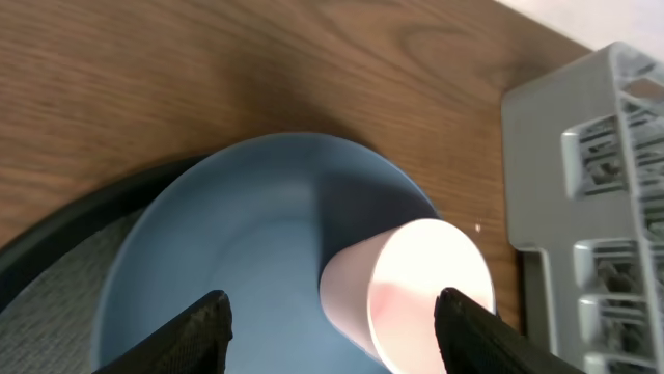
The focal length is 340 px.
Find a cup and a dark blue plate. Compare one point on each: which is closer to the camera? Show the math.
Cup: at (439, 264), depth ~ 18.2 cm
Dark blue plate: at (292, 195), depth ~ 22.6 cm
Comparison: 18.2 < 22.6
Closer to the camera: cup
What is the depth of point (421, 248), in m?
0.178
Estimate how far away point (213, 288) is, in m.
0.199
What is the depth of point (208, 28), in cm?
24.1
